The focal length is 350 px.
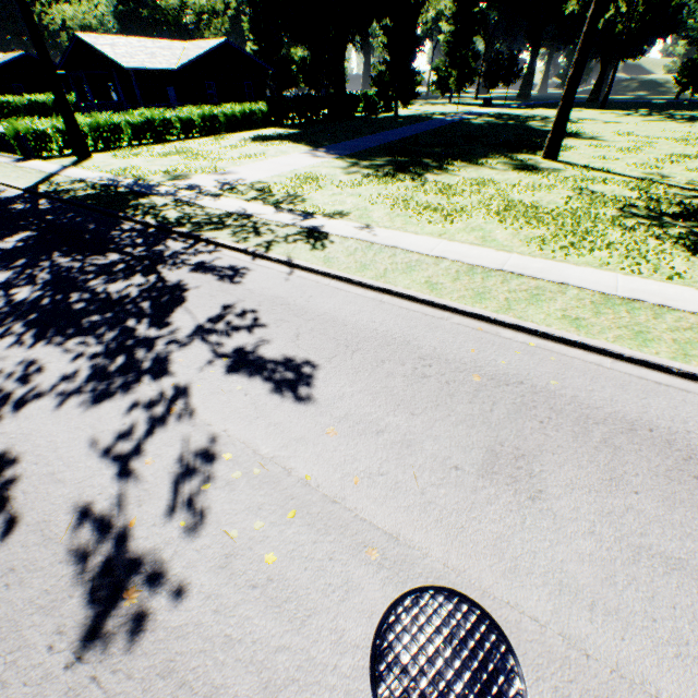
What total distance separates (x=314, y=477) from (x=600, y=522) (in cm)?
297

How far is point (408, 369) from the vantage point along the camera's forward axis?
5426 mm

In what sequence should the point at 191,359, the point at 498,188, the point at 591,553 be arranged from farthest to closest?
the point at 498,188, the point at 191,359, the point at 591,553

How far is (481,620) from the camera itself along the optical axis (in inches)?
114

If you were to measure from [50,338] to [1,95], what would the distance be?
206 feet

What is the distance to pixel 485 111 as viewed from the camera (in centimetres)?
4744

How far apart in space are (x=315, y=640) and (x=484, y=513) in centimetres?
197

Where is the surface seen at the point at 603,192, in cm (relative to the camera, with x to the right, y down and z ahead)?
(996, -612, 1366)

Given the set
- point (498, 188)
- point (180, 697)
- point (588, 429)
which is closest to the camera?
point (180, 697)

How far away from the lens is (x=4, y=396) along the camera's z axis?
16.5ft

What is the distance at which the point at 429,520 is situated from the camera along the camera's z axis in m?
3.55

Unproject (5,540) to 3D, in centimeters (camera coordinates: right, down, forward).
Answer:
(-338, 189, 344)

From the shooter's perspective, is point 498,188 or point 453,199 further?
point 498,188

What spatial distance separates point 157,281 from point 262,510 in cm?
630

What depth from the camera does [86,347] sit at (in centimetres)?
593

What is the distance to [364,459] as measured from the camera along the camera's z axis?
163 inches

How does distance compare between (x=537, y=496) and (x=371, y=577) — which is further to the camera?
(x=537, y=496)

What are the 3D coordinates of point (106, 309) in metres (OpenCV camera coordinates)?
(-4.82, -0.79, 6.93)

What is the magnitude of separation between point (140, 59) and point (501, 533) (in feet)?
133

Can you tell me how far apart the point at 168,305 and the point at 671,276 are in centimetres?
1089

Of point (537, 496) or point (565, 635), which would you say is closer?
point (565, 635)

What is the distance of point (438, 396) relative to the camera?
16.2 ft

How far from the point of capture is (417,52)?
3988cm
